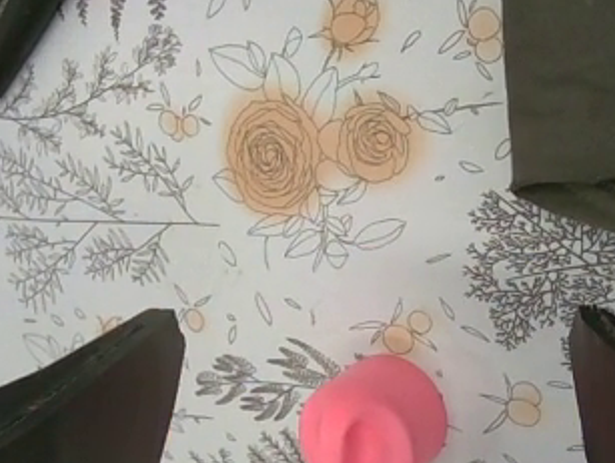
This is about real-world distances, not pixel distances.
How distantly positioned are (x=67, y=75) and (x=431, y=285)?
176 millimetres

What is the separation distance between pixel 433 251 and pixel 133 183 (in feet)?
0.43

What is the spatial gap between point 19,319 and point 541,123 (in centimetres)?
26.7

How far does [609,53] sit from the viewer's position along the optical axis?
193 mm

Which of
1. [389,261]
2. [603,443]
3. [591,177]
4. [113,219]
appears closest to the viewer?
[603,443]

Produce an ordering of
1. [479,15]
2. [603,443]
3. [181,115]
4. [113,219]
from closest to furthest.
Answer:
[603,443] → [479,15] → [181,115] → [113,219]

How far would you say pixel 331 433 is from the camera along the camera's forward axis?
0.24 meters

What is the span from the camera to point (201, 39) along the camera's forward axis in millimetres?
288

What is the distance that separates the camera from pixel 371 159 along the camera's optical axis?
0.26m

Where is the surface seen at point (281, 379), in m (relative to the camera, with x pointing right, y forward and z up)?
(-0.009, 0.297, -0.055)

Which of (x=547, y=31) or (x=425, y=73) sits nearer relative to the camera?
(x=547, y=31)

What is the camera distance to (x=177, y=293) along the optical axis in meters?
0.32

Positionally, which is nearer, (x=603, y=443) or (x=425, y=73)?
(x=603, y=443)

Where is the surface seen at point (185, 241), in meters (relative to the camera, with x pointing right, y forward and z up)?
(-0.047, 0.310, -0.004)

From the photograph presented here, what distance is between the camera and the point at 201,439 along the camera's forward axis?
1.067 feet

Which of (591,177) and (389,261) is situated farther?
(389,261)

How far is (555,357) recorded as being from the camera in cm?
23.6

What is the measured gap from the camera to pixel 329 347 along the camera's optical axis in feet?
0.93

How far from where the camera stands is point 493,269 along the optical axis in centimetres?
24.2

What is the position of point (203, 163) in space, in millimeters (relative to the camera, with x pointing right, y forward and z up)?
(-38, 298, 25)

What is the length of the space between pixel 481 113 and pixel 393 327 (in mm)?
79

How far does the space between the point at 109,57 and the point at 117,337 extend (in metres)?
0.21

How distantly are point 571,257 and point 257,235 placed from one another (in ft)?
0.38
